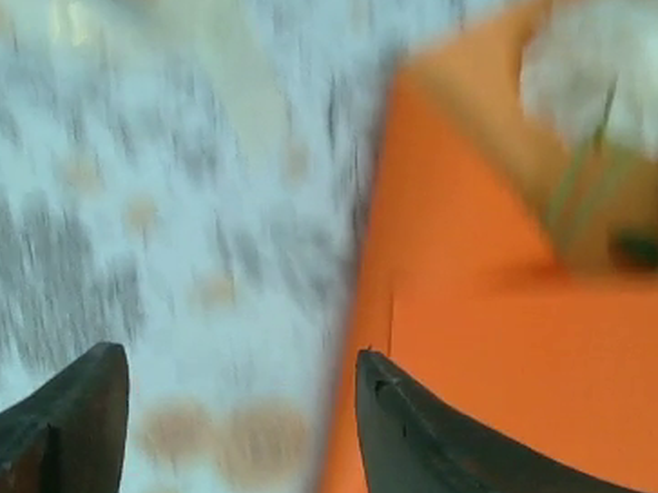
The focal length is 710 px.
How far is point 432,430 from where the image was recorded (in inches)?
3.84

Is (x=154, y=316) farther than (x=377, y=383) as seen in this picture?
Yes

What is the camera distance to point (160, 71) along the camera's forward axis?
27.5 centimetres

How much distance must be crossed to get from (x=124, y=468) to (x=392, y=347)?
12.8cm

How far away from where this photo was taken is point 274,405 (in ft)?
1.055

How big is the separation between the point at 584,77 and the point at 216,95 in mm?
152

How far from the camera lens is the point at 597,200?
36.6cm

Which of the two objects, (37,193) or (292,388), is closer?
(37,193)

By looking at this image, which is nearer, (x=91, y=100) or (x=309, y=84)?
(x=91, y=100)

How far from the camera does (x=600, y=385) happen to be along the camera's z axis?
32.1cm

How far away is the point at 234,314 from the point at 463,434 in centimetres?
21.7

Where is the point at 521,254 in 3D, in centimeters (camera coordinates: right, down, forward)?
(8.0, 0.4, 31.4)

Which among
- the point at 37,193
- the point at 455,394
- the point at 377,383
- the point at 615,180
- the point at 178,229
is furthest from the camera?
the point at 615,180

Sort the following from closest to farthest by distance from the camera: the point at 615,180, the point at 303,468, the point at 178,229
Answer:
the point at 178,229, the point at 303,468, the point at 615,180

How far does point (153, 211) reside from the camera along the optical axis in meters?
0.283

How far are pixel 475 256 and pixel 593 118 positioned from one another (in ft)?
0.254

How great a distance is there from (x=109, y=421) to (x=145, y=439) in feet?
0.613

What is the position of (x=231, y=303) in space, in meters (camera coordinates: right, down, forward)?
(-0.043, 0.025, 0.304)

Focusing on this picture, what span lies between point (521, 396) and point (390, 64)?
0.503 feet

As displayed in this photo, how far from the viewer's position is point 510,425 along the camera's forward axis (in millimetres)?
318

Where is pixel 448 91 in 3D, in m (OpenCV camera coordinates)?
(0.051, -0.068, 0.323)

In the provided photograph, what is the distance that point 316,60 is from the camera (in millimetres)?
300

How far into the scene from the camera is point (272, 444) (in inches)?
12.78
